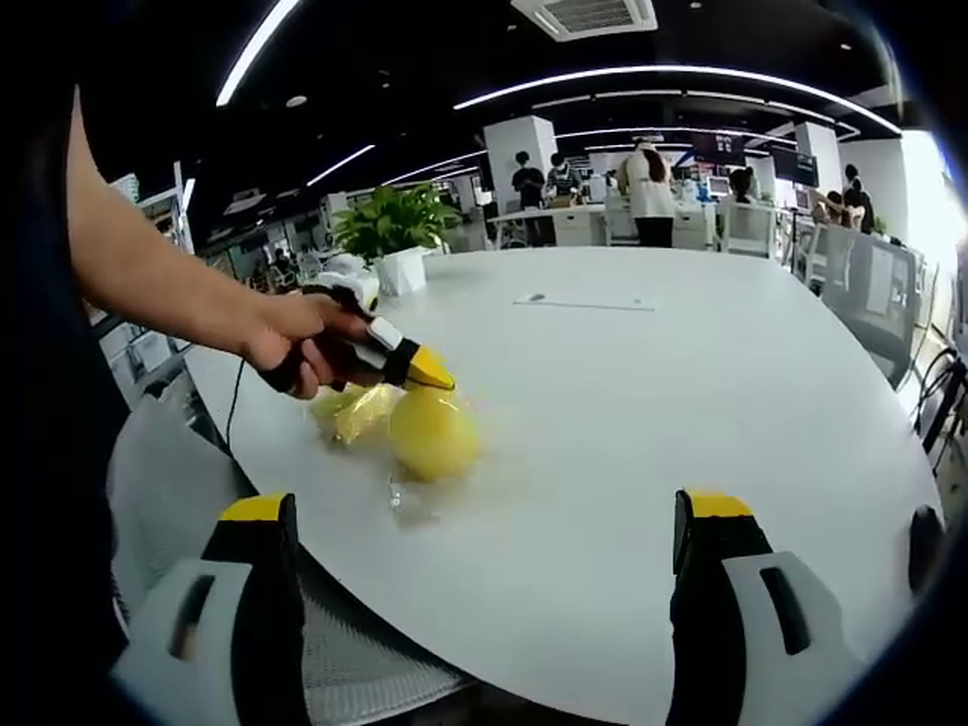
Operator: Say the depth of the round yellow block at 434,437.
Options: 0.266 meters | 0.434 meters
Robot: 0.266 meters
Operator: Measured side to side, is the round yellow block at 434,437 larger than 0.058 meters?
Options: Yes | No
Robot: Yes
Operator: What's the camera depth reading for the potted plant at 387,230?
Options: 0.773 meters | 2.757 meters | 1.460 meters
Robot: 0.773 meters
